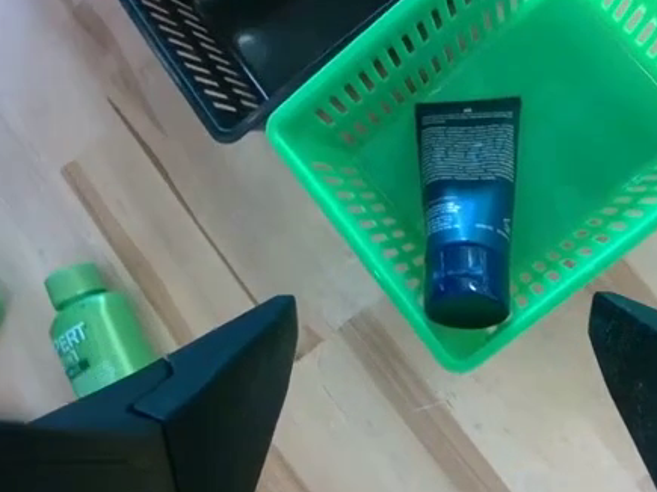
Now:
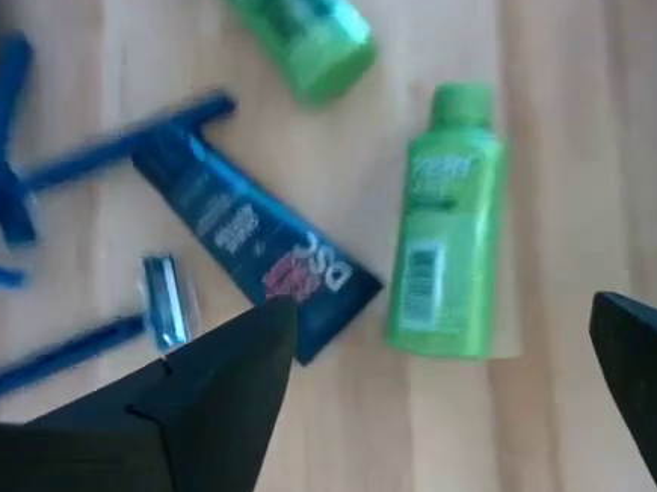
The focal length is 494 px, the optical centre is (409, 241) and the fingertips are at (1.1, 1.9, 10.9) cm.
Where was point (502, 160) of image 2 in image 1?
[115, 307]
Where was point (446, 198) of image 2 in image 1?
[80, 361]
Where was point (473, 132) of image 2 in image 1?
[77, 303]
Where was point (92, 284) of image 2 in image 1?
out of view
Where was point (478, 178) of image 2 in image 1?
[92, 334]
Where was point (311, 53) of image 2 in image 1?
out of view
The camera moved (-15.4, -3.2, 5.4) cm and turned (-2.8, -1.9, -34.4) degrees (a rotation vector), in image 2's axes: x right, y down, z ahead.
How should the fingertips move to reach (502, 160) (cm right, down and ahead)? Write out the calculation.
In image 1: (115, 307)
Lens distortion: small
Without the rotation = (115, 307) rotated by (2.8, 1.9, 34.4) degrees = (156, 113)
Parallax in x = 156 - 502 = -346 px
Pixels from centre = 156 - 409 = -253 px
Depth = (focal length * move right - pixels from centre * move ahead) / parallax = (494 * (-15.4) - (-253) * 5.4) / (-346) = (-7607.6 - (-1366.2)) / (-346) = -6241.4 / (-346) = 18.0 cm
Right of the camera = (x - centre x) * depth / focal length = (502 - 409) * 18.0 / 494 = 3.4 cm
Down from the camera = (y - centre y) * depth / focal length = (160 - 241) * 18.0 / 494 = -3.0 cm
Offset = (right, down, depth) - fingertips = (3.4, -3.0, 18.0) - (1.1, 1.9, 10.9) = (2.3, -4.9, 7.1) cm
Between the fingers? no
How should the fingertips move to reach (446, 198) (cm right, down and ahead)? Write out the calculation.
In image 1: (80, 361)
Lens distortion: small
Without the rotation = (80, 361) rotated by (2.8, 1.9, 34.4) degrees = (100, 138)
Parallax in x = 100 - 446 = -346 px
Pixels from centre = 100 - 409 = -309 px
Depth = (focal length * move right - pixels from centre * move ahead) / parallax = (494 * (-15.4) - (-309) * 5.4) / (-346) = (-7607.6 - (-1668.6)) / (-346) = -5939 / (-346) = 17.2 cm
Right of the camera = (x - centre x) * depth / focal length = (446 - 409) * 17.2 / 494 = 1.3 cm
Down from the camera = (y - centre y) * depth / focal length = (198 - 241) * 17.2 / 494 = -1.5 cm
Offset = (right, down, depth) - fingertips = (1.3, -1.5, 17.2) - (1.1, 1.9, 10.9) = (0.2, -3.4, 6.3) cm
Between the fingers? no
